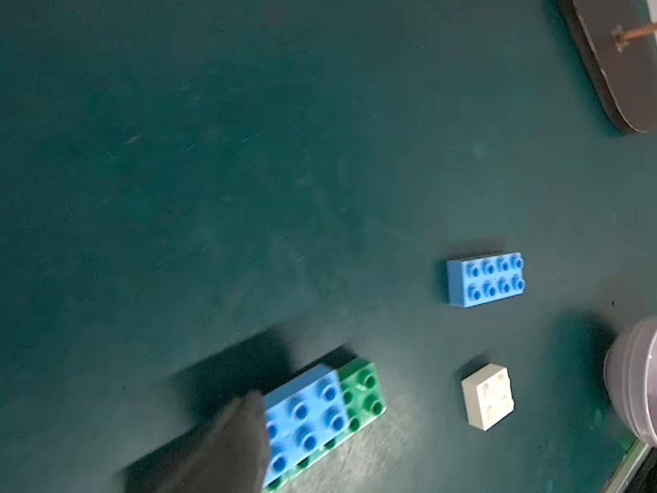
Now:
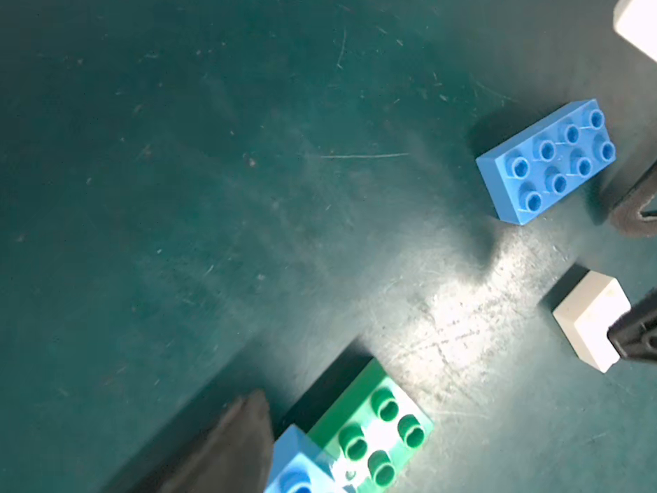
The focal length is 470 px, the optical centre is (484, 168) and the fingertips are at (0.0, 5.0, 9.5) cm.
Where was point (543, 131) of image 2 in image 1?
[489, 258]
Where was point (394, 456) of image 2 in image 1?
[361, 415]
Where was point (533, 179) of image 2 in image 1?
[477, 283]
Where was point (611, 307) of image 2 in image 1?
[498, 388]
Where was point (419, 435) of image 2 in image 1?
[378, 408]
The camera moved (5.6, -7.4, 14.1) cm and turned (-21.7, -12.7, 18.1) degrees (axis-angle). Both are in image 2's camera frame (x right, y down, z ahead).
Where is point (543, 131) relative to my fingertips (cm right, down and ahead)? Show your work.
Match in image 1: (489, 258)
Lens distortion: small, but non-square pixels can throw off triangulation
Depth ≈ 21.7 cm
Right of the camera = (x − centre x) × depth ÷ focal length = (543 − 484) × 21.7 ÷ 470 = 2.7 cm
Down from the camera = (y − centre y) × depth ÷ focal length = (131 − 168) × 21.7 ÷ 470 = -1.7 cm
Offset = (right, down, depth) − fingertips = (2.7, -1.7, 21.7) − (0.0, 5.0, 9.5) = (2.7, -6.7, 12.2) cm
Between the fingers? no
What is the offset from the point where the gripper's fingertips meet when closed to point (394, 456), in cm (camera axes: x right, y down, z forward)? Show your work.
Match in image 1: (361, 415)
Lens distortion: small
Corrected for the turn = (361, 415) rotated by (21.7, 12.7, -18.1) degrees = (521, 224)
Parallax in y = 224 − 456 = -232 px
Pixels from centre = 224 − 168 = 56 px
Depth = (focal length × move down − pixels from centre × move ahead) ÷ parallax = (470 × (-7.4) − 56 × 14.1) ÷ (-232) = (-3478 − 789.6) ÷ (-232) = -4267.6 ÷ (-232) = 18.4 cm
Right of the camera ≈ -3.5 cm
Down from the camera ≈ 10.5 cm
Offset = (right, down, depth) − fingertips = (-3.5, 10.5, 18.4) − (0.0, 5.0, 9.5) = (-3.5, 5.5, 8.9) cm
Between the fingers? no
